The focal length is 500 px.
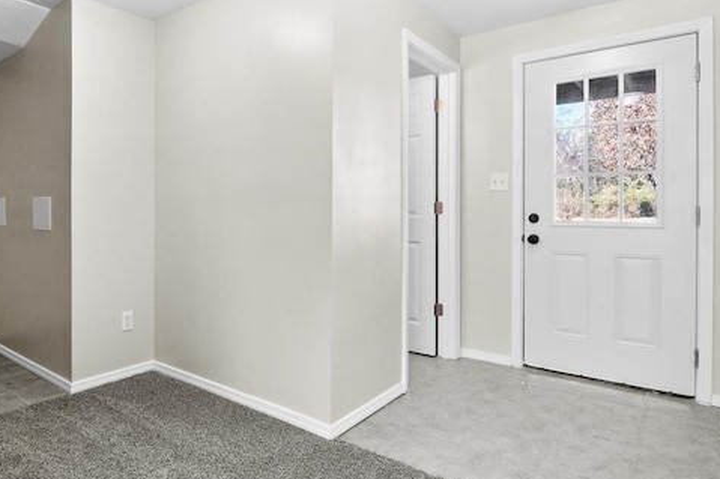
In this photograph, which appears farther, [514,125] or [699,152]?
[514,125]

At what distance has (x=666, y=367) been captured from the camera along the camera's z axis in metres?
2.98

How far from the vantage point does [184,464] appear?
206cm

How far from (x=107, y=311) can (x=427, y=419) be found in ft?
6.47

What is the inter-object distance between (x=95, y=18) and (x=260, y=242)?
5.57ft

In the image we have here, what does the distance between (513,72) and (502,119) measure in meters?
0.31

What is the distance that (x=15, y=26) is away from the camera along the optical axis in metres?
2.92

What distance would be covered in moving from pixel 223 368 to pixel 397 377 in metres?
0.99

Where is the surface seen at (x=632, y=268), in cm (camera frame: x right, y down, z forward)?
(159, 16, 304)

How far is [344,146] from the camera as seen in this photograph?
7.72 feet

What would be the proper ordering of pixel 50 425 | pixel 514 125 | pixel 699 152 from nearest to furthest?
pixel 50 425, pixel 699 152, pixel 514 125

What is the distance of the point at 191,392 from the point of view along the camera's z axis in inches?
112

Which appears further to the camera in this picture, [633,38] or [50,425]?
[633,38]

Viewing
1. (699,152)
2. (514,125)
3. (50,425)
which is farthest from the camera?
(514,125)

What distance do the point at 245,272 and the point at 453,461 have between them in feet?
4.46

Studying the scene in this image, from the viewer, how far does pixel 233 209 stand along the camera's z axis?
270cm

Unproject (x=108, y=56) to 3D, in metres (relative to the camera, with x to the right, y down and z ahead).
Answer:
(-1.52, -1.11, 2.88)

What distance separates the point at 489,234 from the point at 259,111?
5.95 feet

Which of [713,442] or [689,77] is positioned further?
[689,77]

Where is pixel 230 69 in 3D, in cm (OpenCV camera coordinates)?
(-72, -94, 268)

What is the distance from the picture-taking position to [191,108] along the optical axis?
114 inches

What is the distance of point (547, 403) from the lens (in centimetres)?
282

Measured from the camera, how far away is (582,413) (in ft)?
8.84
